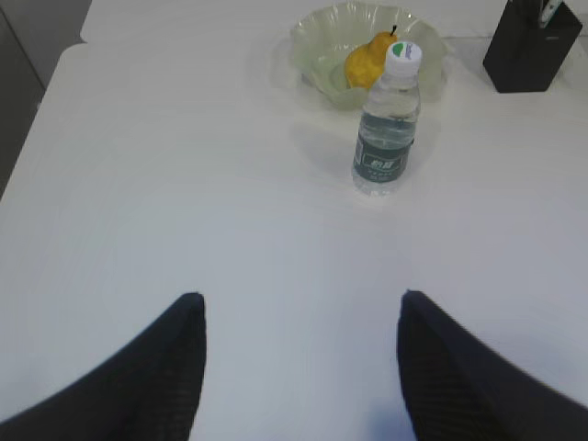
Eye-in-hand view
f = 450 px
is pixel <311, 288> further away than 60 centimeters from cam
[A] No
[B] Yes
A
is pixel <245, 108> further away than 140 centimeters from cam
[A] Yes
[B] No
B
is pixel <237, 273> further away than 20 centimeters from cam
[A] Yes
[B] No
A
